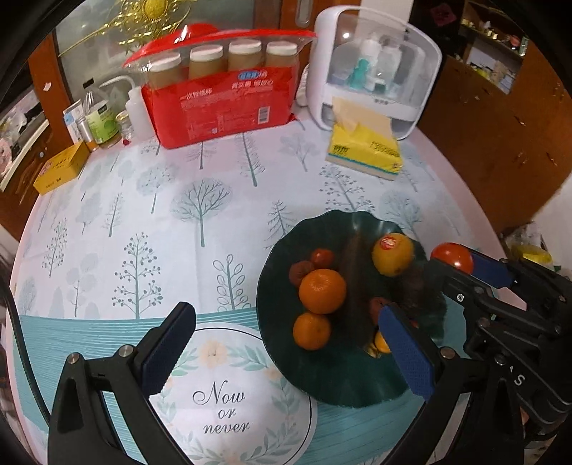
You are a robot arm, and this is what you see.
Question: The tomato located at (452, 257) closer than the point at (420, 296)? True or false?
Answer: true

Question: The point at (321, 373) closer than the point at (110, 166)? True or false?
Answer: true

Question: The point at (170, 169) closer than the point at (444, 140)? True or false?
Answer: true

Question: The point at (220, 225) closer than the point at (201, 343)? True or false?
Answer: false

